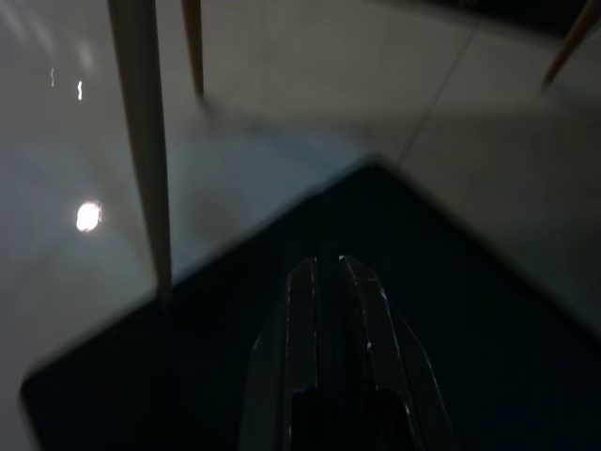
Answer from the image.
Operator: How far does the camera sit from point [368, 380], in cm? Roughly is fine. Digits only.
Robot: 7
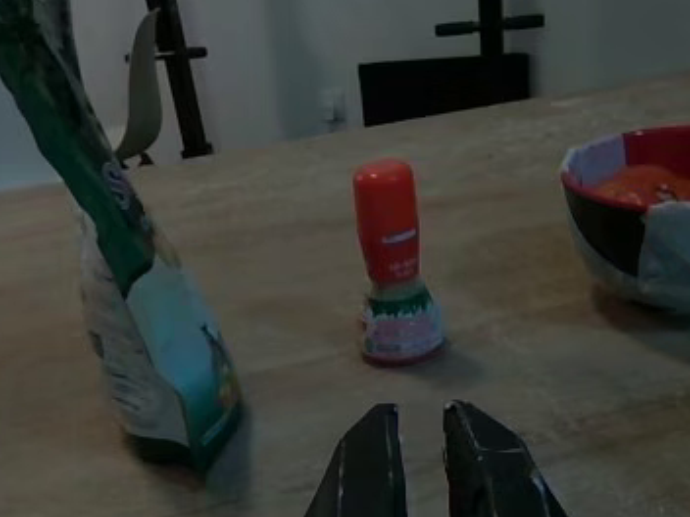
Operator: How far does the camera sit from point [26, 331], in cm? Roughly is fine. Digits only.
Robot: 45
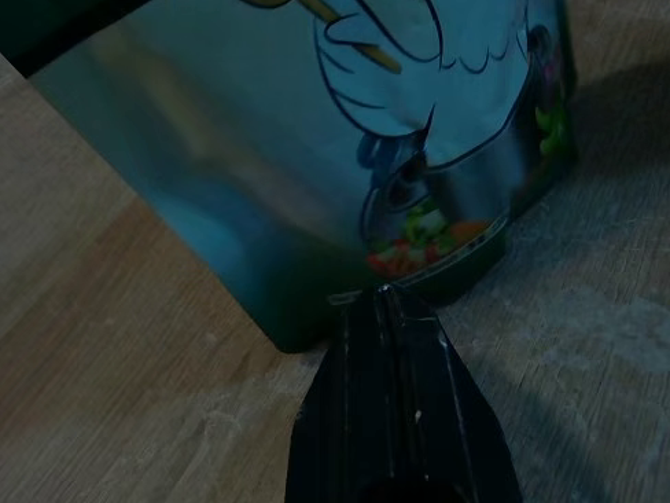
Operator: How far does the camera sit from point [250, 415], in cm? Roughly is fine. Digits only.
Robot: 13
